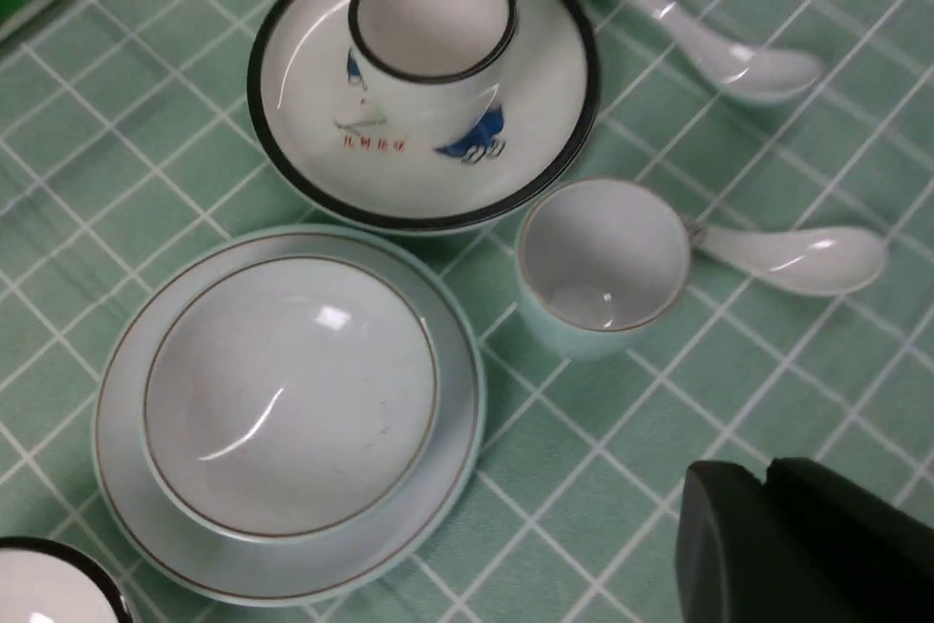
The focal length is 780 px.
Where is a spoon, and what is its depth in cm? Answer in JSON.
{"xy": [817, 262], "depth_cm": 39.4}
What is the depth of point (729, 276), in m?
0.41
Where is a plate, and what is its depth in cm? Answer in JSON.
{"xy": [298, 572], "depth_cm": 34.4}
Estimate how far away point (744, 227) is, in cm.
41.7
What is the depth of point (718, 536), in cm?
9.6
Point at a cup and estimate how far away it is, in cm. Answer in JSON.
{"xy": [429, 41], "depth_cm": 37.2}
